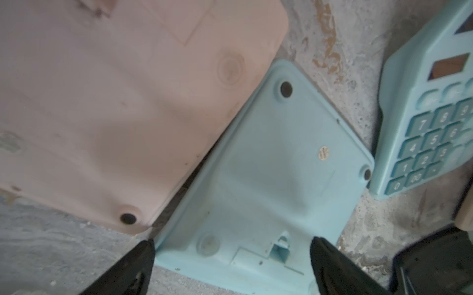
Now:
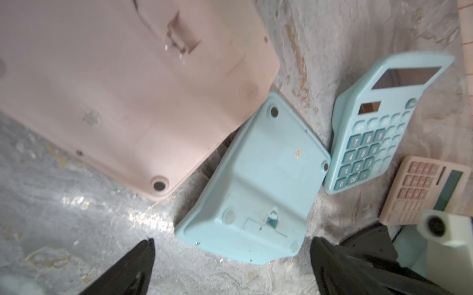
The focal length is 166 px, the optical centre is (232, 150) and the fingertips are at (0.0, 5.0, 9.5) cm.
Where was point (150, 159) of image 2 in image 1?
[108, 185]
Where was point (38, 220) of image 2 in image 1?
[2, 263]
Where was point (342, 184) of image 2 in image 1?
[398, 186]
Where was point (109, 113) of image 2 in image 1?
[32, 133]
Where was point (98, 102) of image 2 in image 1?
[11, 120]
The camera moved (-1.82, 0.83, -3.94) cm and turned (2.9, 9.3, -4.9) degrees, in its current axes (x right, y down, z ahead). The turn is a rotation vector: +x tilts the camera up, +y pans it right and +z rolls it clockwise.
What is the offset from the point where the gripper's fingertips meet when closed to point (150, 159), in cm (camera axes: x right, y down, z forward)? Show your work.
Match in image 1: (108, 185)
Lens distortion: small
With the camera's turn undone = (108, 185) rotated by (-2.9, -9.3, 4.9) degrees = (54, 186)
Disparity in x = 54 - 150 = -96 px
Pixels from centre = 54 - 232 = -178 px
Depth = (focal length * move right - pixels from centre * move ahead) / disparity = (166 * (-1.82) - (-178) * (-3.94)) / (-96) = (-302.12 - 701.32) / (-96) = -1003.44 / (-96) = 10.5 cm
Right of the camera = (x - centre x) * depth / focal length = (150 - 232) * 10.5 / 166 = -5.2 cm
Down from the camera = (y - centre y) * depth / focal length = (159 - 150) * 10.5 / 166 = 0.6 cm
Offset = (right, down, depth) - fingertips = (-5.2, 0.6, 10.5) - (0.0, 5.0, 9.5) = (-5.2, -4.4, 1.0) cm
Between the fingers? no
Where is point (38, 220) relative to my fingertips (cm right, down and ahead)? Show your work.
Match in image 1: (2, 263)
Lens distortion: small
With the camera's turn undone = (2, 263) rotated by (-2.9, -9.3, 4.9) degrees = (-129, 287)
Disparity in x = -129 - 38 = -167 px
Pixels from centre = -129 - 232 = -361 px
Depth = (focal length * move right - pixels from centre * move ahead) / disparity = (166 * (-1.82) - (-361) * (-3.94)) / (-167) = (-302.12 - 1422.34) / (-167) = -1724.46 / (-167) = 10.3 cm
Right of the camera ≈ -12.1 cm
Down from the camera ≈ 4.0 cm
Offset = (right, down, depth) - fingertips = (-12.1, 4.0, 10.3) - (0.0, 5.0, 9.5) = (-12.1, -1.0, 0.8) cm
Between the fingers? no
